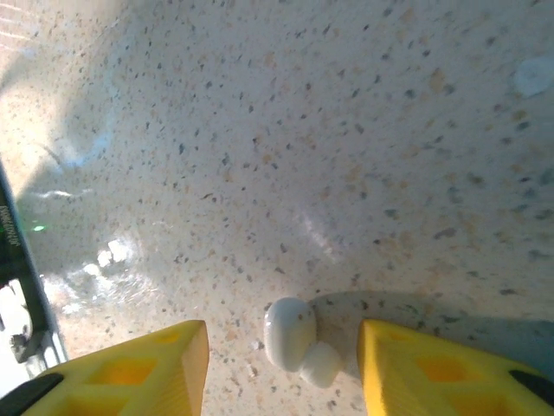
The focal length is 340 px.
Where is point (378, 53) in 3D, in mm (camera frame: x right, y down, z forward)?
(26, -41, 86)

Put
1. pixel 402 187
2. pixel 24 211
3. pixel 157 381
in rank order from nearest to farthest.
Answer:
1. pixel 157 381
2. pixel 402 187
3. pixel 24 211

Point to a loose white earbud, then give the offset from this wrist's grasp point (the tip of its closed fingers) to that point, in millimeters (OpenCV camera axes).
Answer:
(293, 333), offset (3, 0, 5)

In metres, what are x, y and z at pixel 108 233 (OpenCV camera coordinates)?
(-0.093, 0.012, 0.185)

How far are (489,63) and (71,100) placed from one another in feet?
0.72

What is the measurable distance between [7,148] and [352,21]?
32.7cm

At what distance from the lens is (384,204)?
88 mm

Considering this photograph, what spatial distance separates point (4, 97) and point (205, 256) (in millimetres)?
281

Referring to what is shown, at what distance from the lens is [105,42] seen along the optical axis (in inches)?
6.85

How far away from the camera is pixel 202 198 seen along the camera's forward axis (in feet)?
0.44

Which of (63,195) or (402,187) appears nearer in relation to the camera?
(402,187)

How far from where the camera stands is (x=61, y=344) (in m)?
0.24

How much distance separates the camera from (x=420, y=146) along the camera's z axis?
82mm

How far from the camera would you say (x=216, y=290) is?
0.434 feet

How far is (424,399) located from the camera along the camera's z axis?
55mm

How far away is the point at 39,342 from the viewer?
0.883 ft

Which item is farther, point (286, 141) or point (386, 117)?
point (286, 141)

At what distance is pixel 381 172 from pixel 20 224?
12.36 inches
